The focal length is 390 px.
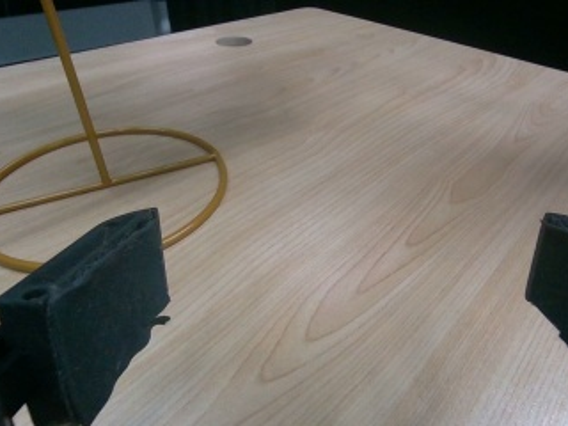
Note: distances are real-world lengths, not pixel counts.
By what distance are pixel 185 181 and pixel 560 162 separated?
298 mm

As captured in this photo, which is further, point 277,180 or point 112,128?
point 112,128

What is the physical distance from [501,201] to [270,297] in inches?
6.97

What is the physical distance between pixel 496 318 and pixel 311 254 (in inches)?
3.97

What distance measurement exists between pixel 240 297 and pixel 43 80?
37.0 cm

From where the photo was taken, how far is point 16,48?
149.2 cm

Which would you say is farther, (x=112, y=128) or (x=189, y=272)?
(x=112, y=128)

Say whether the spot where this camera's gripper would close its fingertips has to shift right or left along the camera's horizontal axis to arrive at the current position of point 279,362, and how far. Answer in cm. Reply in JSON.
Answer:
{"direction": "left", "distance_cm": 1.9}

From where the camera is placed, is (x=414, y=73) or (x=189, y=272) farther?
(x=414, y=73)

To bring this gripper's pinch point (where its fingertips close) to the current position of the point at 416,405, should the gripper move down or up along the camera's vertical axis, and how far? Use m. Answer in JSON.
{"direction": "down", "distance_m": 0.071}

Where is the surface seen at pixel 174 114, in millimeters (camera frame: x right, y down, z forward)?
(-99, -90, 360)

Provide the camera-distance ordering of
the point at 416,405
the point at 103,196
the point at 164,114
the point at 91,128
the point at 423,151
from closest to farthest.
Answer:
1. the point at 416,405
2. the point at 91,128
3. the point at 103,196
4. the point at 423,151
5. the point at 164,114

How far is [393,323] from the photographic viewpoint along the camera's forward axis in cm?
18.3

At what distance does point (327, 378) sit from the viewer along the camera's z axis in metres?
0.163

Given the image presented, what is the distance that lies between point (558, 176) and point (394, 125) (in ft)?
0.455

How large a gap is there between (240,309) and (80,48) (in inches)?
71.18

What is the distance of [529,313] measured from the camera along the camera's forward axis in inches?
7.33

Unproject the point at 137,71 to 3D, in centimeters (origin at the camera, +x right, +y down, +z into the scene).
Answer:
(-16.4, -15.9, 44.4)

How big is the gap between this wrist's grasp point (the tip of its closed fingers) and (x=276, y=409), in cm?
8.4

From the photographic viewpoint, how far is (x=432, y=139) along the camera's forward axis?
32.9 cm

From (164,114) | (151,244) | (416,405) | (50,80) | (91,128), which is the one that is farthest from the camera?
(50,80)

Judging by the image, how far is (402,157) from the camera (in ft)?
0.997

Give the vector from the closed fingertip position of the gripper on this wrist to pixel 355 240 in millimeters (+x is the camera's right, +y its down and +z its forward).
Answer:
(26, 9, 117)

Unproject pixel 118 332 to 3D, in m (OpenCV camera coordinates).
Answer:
(-0.031, 0.023, 0.075)

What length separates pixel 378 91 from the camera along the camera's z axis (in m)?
0.410

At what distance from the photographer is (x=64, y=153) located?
0.303 m

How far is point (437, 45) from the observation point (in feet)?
1.815
